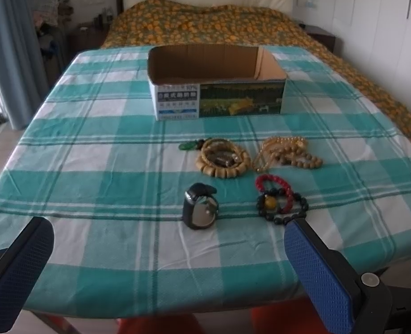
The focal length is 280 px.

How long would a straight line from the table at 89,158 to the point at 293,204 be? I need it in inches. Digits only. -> 13.5
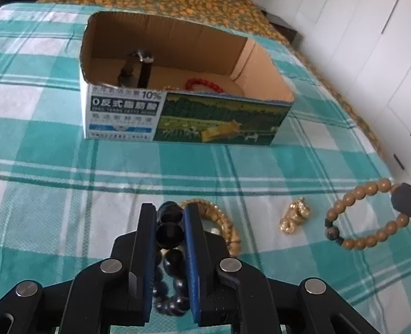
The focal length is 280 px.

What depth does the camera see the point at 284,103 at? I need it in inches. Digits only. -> 14.0
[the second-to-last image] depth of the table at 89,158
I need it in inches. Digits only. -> 17.6
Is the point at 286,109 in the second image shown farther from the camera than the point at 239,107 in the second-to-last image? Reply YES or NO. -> NO
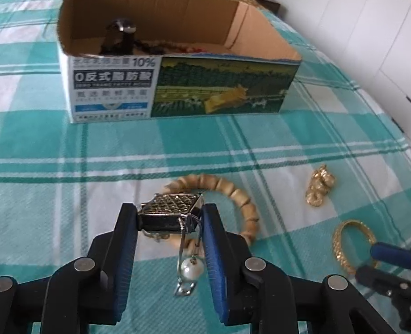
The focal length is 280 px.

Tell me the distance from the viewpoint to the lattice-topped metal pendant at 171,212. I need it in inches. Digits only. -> 4.6
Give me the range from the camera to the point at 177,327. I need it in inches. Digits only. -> 6.6
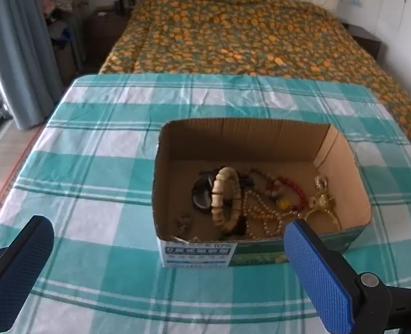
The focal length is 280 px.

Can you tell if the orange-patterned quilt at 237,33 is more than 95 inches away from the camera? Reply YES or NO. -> NO
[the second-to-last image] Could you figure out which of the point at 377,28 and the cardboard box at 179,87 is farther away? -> point at 377,28
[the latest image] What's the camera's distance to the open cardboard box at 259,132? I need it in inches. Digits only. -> 17.4
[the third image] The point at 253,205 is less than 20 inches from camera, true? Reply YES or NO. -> YES
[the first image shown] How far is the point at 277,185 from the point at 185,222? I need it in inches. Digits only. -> 6.5
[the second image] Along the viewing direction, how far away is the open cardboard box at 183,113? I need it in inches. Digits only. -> 12.7
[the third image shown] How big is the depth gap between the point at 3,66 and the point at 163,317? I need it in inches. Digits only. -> 4.5
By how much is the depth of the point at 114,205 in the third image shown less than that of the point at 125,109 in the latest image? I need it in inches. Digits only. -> 14.4
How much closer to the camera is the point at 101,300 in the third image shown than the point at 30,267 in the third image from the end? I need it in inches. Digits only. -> 4.9
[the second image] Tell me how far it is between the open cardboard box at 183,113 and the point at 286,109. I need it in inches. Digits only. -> 5.8
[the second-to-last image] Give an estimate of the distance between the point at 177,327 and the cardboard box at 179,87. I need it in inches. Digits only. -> 8.7
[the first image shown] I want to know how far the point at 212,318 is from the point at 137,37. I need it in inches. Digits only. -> 75.8
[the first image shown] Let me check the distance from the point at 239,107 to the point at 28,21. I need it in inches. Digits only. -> 74.1
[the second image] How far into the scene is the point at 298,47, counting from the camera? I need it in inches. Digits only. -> 105.4
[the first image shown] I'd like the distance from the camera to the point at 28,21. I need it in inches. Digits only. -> 58.8
